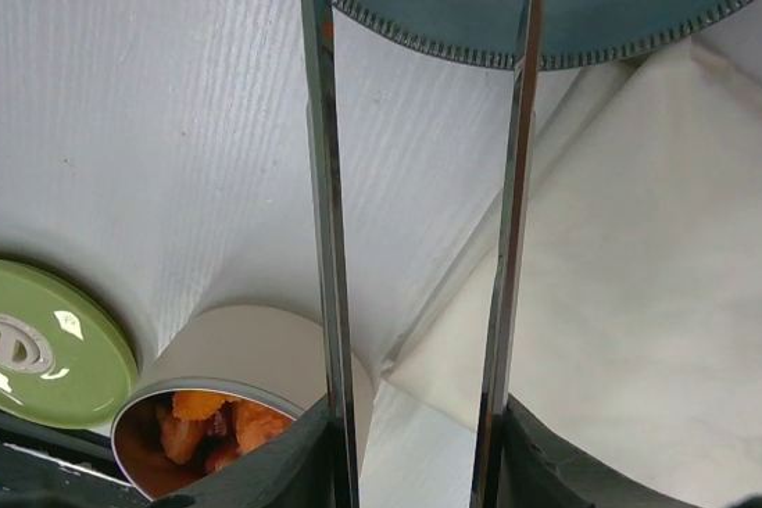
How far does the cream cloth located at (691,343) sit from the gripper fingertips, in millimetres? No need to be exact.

151

